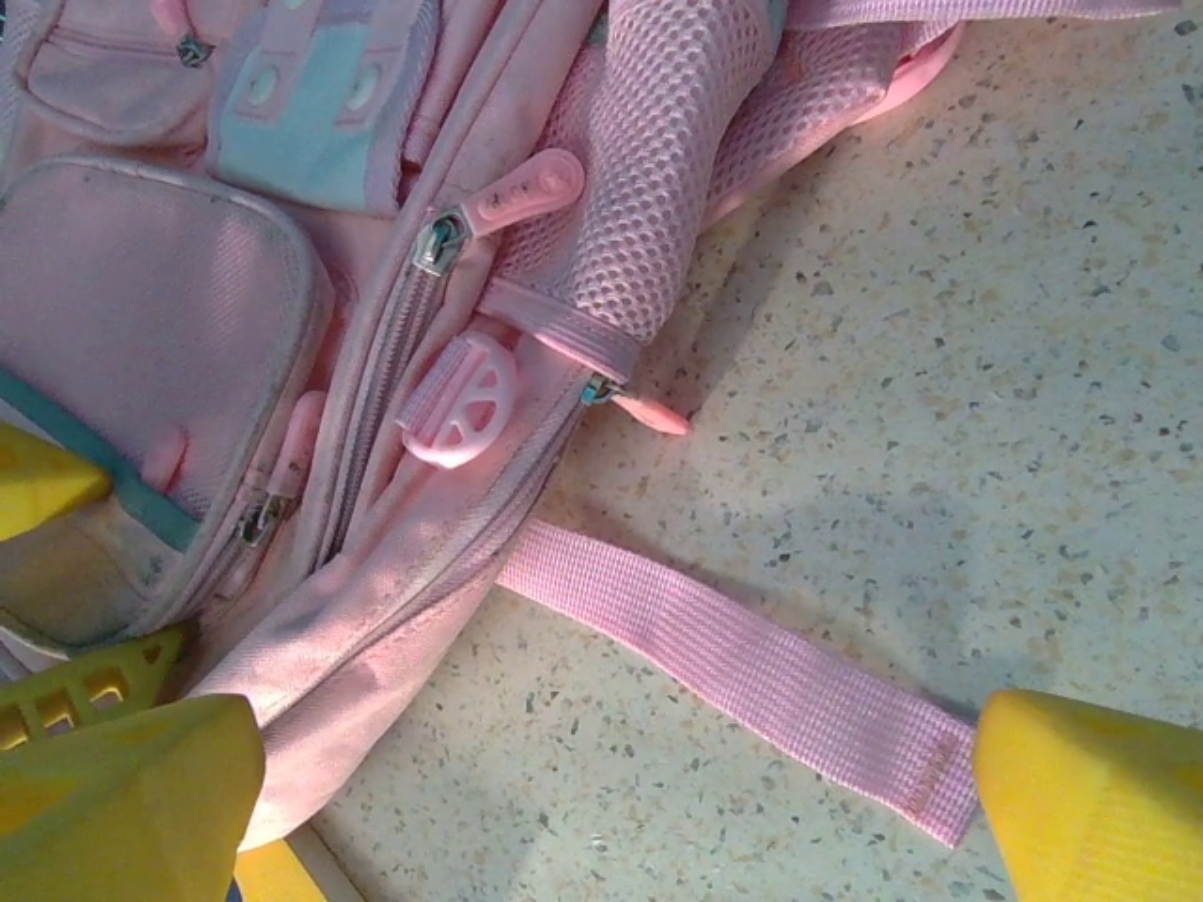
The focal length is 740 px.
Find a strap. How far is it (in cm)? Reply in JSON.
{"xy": [735, 668], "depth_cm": 18.2}
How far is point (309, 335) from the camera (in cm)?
19.7
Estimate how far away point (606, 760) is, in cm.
20.1
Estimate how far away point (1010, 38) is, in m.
0.174
